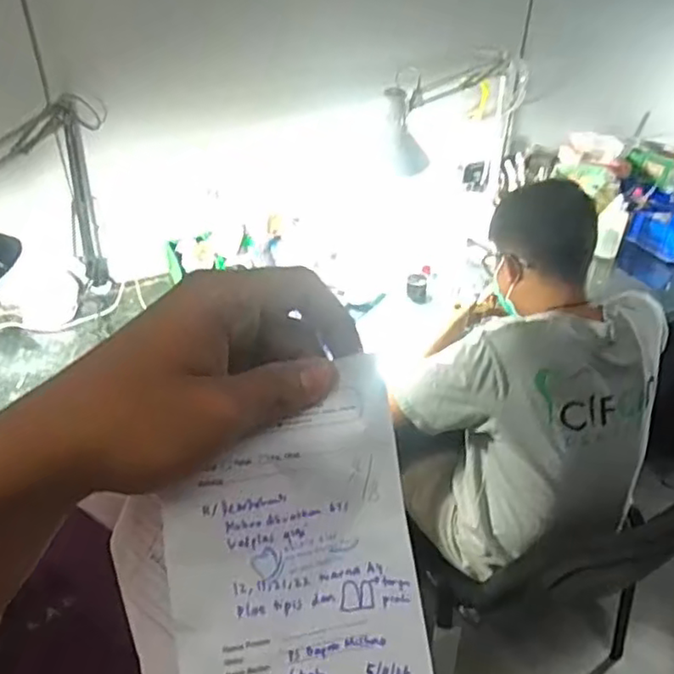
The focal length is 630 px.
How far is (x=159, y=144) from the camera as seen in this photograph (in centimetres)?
141.9

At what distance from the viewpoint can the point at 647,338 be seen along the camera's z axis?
3.376 feet

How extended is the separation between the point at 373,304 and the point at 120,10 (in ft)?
2.62

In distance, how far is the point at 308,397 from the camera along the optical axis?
0.28m

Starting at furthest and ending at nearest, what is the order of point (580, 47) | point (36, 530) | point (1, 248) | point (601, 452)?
point (580, 47)
point (601, 452)
point (1, 248)
point (36, 530)

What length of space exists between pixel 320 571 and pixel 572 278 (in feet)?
2.79

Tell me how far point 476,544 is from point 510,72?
3.634 ft

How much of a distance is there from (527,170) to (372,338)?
692 mm

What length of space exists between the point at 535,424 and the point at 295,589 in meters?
0.81

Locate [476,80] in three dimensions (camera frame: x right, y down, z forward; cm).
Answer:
(32.7, -60.1, 148.1)

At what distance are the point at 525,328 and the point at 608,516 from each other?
441 millimetres

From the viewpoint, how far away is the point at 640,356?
1.02 meters

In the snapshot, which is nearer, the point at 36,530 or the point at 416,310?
the point at 36,530

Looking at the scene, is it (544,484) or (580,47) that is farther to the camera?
(580,47)

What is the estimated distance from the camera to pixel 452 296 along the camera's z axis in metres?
1.46

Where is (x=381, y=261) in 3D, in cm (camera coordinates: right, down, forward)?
(10.8, -18.4, 152.9)

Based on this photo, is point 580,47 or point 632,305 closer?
point 632,305

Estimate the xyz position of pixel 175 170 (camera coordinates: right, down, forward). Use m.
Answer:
(-0.369, -0.380, 1.443)

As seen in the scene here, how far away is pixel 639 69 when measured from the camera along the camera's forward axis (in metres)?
1.69

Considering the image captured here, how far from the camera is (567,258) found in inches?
40.03

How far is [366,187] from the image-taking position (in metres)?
1.64

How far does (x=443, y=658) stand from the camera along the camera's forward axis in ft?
4.30

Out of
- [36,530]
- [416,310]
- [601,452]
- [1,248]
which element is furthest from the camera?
[416,310]
